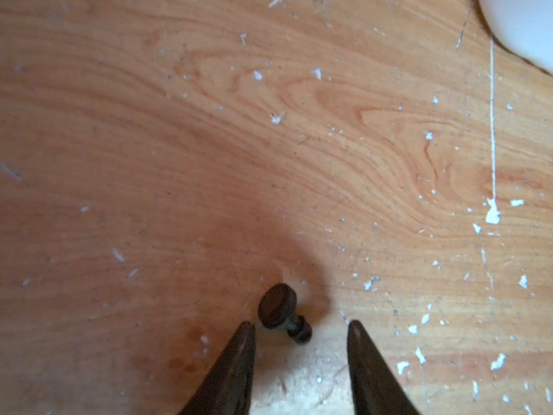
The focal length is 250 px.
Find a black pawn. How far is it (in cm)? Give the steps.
Position in the image: (278, 302)
Edges: (270, 289), (292, 339)
Span in pixels = √((292 − 270)² + (339 − 289)²) = 55 px
True span ≈ 2.1 cm
Distance = focal length × true span / span in pixels = 250 × 2.1 / 55 = 9.5 cm
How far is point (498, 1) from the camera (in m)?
0.124
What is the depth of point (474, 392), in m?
0.128
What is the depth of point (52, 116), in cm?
8.0
